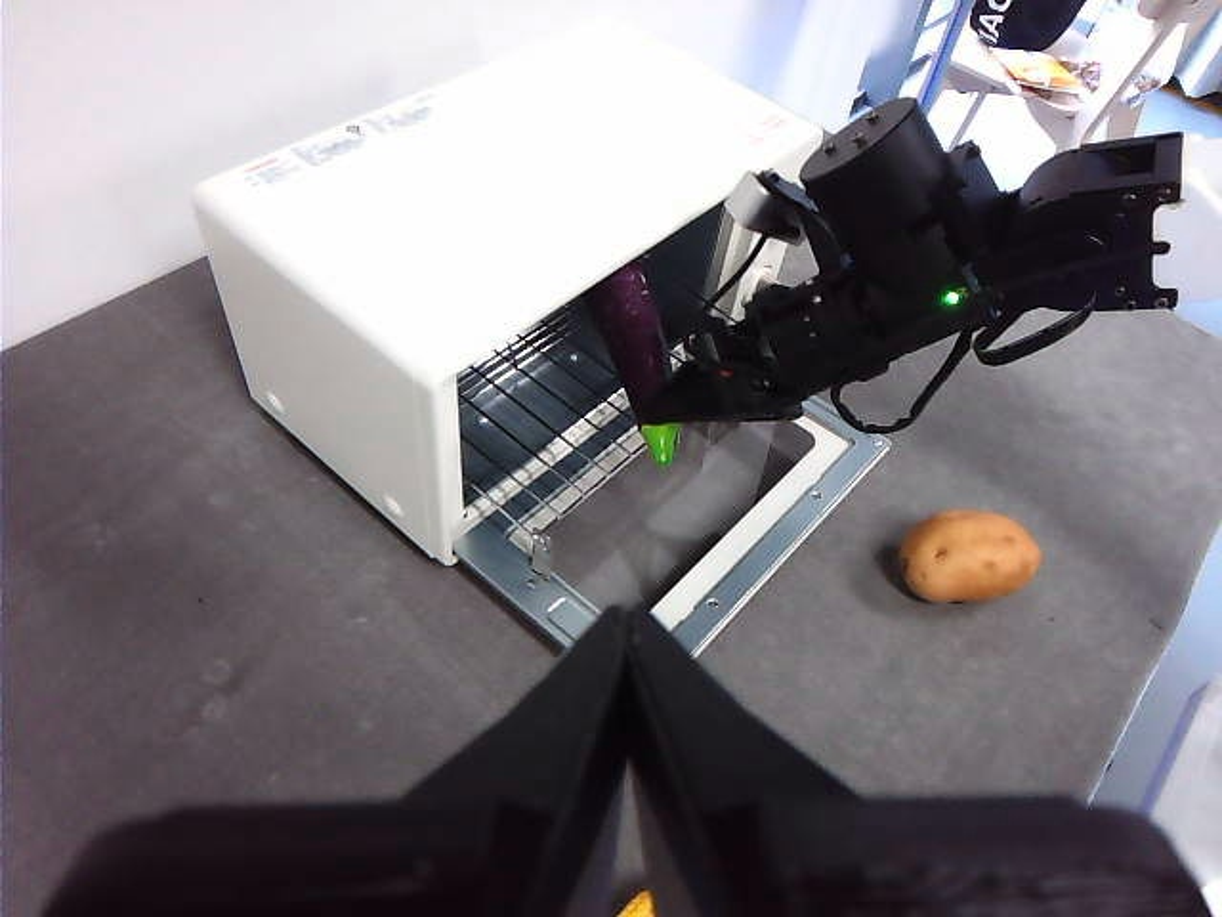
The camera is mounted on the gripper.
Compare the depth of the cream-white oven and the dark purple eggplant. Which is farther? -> dark purple eggplant
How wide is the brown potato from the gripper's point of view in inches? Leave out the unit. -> 2.4
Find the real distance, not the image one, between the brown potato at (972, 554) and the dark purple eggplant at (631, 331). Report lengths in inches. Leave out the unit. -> 10.7
